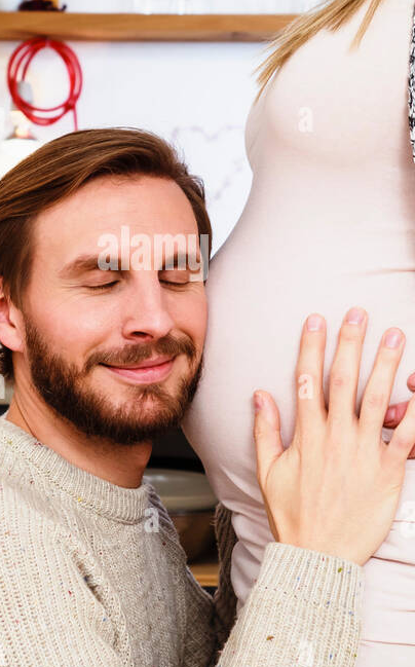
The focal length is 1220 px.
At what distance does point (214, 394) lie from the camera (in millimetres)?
949

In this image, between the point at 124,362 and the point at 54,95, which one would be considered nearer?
the point at 124,362

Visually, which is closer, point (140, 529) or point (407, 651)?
point (407, 651)

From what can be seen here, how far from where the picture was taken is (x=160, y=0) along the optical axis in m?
2.53

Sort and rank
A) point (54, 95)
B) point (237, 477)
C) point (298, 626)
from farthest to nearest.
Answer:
1. point (54, 95)
2. point (237, 477)
3. point (298, 626)

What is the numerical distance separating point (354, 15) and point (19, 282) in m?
0.34

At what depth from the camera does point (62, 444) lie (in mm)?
983

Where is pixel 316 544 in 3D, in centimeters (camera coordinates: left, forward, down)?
(-7, 82, 14)

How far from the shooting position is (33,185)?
99 cm

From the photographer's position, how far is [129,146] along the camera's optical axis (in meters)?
1.00

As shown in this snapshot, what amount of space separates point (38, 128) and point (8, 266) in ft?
5.34

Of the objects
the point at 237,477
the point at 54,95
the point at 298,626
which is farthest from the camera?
the point at 54,95

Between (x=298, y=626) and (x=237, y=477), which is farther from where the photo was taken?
(x=237, y=477)

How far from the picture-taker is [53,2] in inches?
99.7

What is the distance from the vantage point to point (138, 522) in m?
1.01

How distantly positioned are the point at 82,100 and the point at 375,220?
1827 millimetres

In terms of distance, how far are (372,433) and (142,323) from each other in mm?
200

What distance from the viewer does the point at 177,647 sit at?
104cm

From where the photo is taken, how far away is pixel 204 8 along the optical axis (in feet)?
8.45

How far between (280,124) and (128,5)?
70.9 inches

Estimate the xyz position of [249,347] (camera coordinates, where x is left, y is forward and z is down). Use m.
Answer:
(-0.03, 0.92, 0.01)

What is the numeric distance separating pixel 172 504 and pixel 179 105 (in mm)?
1053

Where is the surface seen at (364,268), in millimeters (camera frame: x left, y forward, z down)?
(-112, 874, -46)
